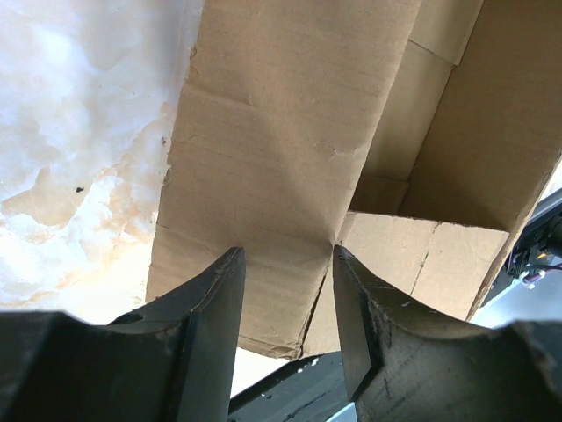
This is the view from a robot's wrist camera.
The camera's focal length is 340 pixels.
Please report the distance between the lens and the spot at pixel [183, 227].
6.0 inches
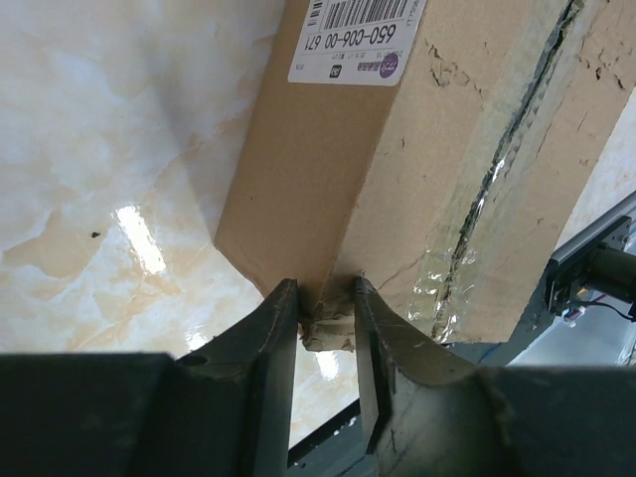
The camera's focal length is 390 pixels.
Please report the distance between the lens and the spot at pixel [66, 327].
7.6 inches
